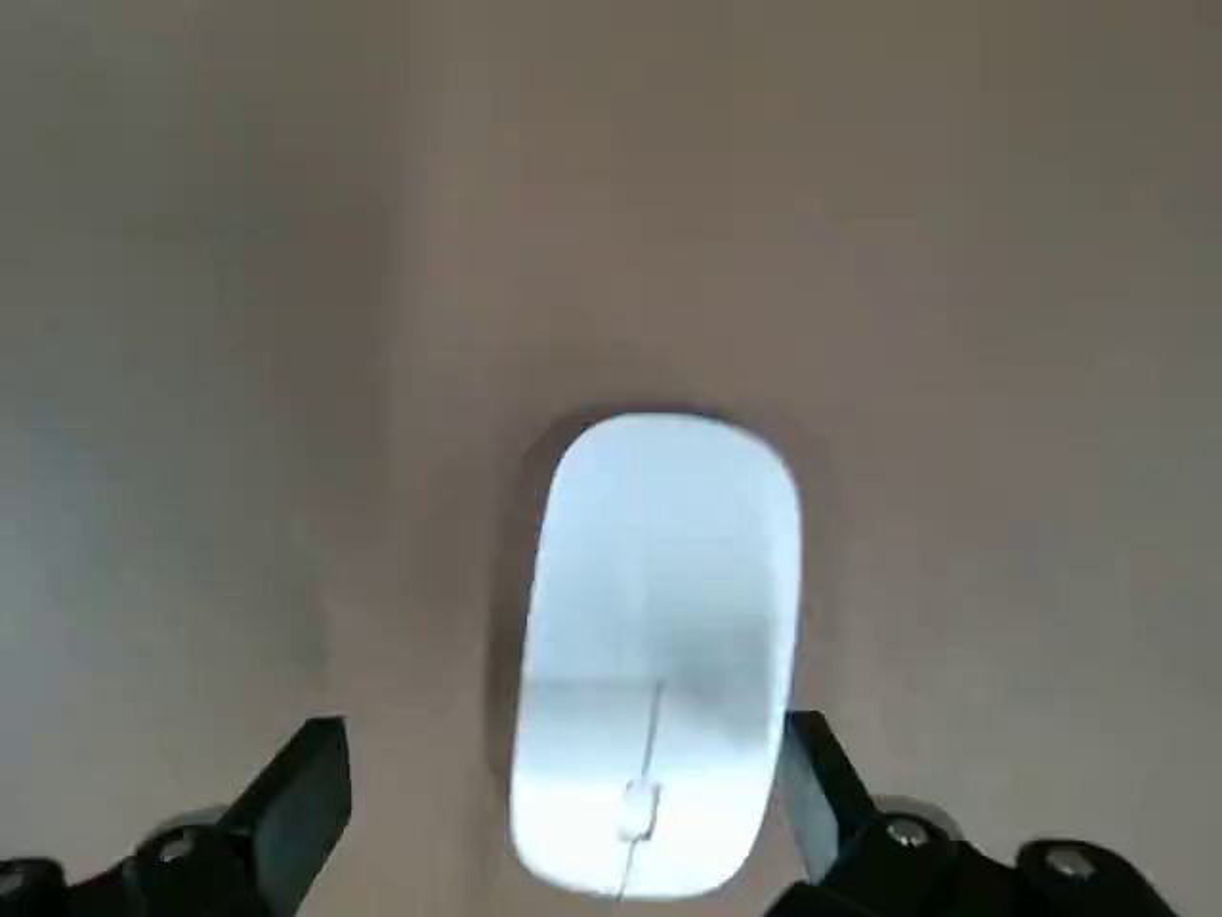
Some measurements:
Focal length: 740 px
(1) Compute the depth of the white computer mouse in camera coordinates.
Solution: around 164 millimeters
